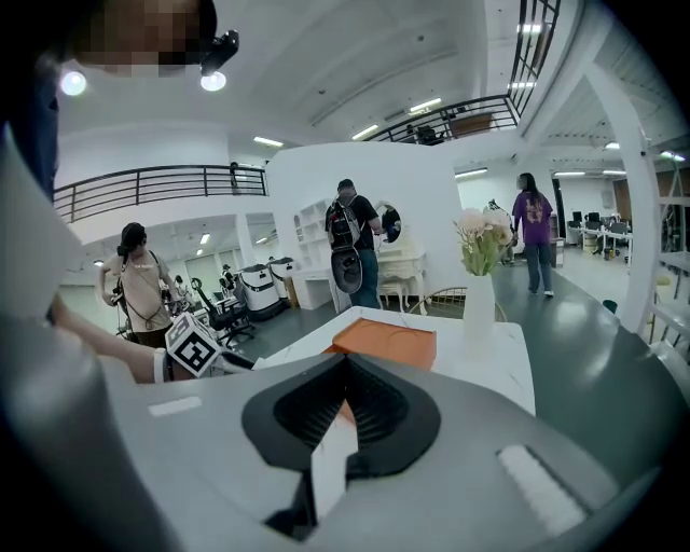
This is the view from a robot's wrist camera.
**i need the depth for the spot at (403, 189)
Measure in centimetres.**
201.6 centimetres

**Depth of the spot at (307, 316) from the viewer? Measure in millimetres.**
2693 millimetres

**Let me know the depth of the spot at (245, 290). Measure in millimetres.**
2774 millimetres

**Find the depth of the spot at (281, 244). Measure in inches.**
147.3 inches

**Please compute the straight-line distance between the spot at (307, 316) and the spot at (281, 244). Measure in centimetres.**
200.3 centimetres

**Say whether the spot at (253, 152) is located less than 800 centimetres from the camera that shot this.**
Yes

